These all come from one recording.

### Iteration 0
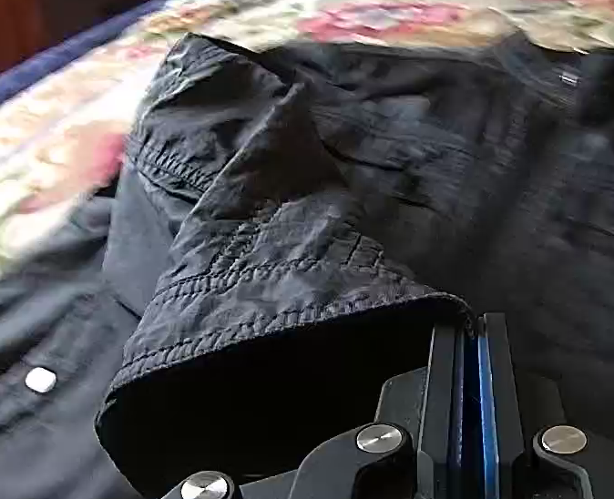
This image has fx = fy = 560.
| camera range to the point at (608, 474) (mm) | 65 |
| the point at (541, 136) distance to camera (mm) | 337 |
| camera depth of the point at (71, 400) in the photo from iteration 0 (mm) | 247 |

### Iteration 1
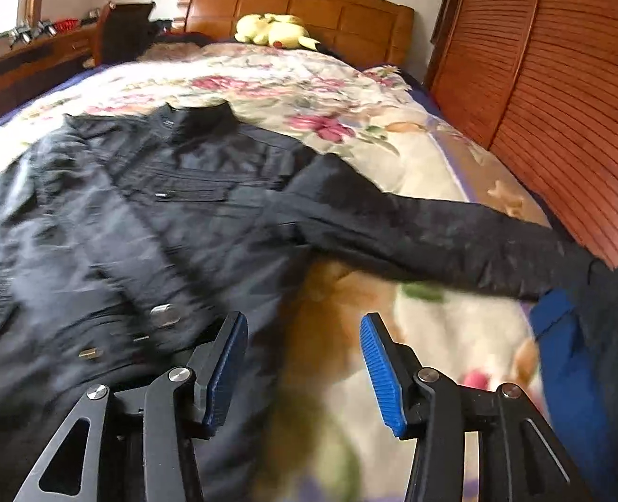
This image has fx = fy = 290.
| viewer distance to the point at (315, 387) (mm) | 180 |
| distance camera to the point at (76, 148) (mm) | 355 |
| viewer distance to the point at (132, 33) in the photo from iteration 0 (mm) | 819 |
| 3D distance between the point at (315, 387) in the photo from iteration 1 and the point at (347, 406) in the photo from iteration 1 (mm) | 25 |
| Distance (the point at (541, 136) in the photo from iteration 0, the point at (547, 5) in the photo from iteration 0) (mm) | 456 |
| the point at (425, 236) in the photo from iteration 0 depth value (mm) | 284 |
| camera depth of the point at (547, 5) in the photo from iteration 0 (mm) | 676 |
